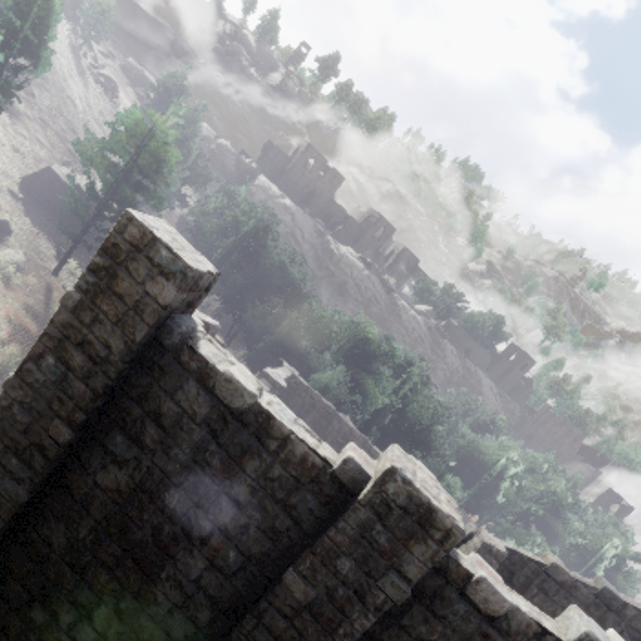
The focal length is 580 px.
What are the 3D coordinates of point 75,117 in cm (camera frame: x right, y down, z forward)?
(-2369, -1905, 5718)

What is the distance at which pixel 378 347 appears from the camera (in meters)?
47.9

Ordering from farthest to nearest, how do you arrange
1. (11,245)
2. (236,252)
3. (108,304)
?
(236,252), (11,245), (108,304)

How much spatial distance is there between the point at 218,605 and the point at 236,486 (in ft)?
6.28

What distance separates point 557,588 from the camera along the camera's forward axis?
54.4 feet

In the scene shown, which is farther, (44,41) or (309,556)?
(44,41)

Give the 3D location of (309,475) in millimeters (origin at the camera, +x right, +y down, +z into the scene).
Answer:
(-173, 2223, 8063)

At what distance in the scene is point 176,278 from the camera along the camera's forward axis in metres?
7.97

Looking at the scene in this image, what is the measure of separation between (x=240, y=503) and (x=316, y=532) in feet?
3.91

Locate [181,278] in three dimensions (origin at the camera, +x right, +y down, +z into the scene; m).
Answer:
(-1.92, -0.53, 7.96)

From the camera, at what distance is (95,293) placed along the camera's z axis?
8142 millimetres

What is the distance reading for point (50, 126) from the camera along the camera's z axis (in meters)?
51.1

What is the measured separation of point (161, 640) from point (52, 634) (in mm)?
1987

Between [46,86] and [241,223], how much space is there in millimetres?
23072

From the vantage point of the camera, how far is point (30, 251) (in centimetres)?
3369

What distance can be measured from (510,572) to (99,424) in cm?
1338

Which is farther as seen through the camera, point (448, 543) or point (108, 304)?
point (108, 304)

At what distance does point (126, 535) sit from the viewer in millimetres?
8484

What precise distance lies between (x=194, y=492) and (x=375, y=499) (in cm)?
272

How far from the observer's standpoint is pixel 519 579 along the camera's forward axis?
16.7 meters

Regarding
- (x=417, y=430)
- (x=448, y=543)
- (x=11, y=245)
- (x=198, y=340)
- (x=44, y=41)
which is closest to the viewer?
(x=448, y=543)

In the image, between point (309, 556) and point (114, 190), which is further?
point (114, 190)

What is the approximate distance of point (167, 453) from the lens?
840 centimetres
